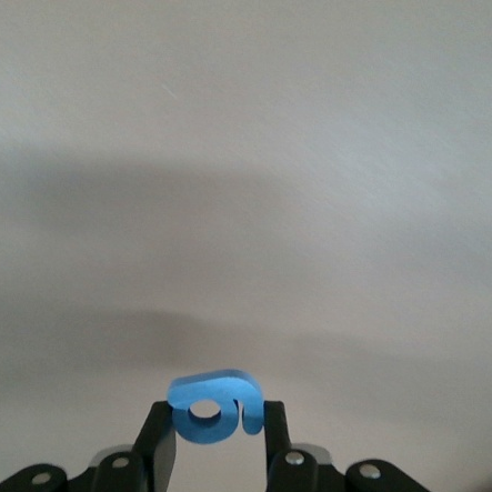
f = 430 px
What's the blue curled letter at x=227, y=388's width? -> 0.032 meters.
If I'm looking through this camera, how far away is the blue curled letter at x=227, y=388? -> 0.146 meters.
